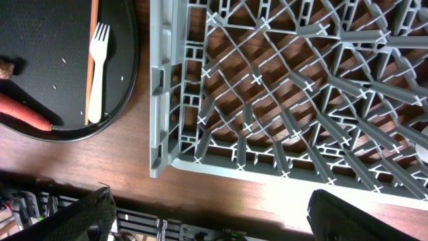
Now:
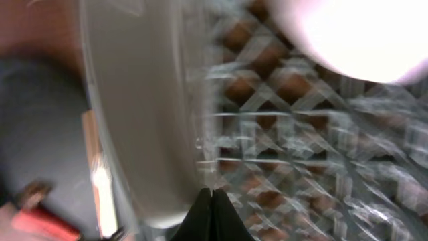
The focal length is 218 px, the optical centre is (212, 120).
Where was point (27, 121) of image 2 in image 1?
out of view
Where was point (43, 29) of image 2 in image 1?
out of view
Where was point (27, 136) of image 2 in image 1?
out of view
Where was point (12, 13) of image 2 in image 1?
out of view
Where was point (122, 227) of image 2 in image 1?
[107, 116]
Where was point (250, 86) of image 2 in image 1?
out of view
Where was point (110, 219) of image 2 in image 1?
[93, 106]
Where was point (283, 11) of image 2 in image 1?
out of view
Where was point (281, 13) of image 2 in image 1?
out of view
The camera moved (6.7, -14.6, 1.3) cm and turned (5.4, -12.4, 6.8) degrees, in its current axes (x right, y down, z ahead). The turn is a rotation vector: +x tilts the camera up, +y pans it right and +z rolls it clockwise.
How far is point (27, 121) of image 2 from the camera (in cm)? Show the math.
Same point in image 1: out of view, so can't triangulate
Depth by eye ≈ 38.3 cm
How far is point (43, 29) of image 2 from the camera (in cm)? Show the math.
Same point in image 1: out of view, so can't triangulate
Depth by eye ≈ 31.7 cm
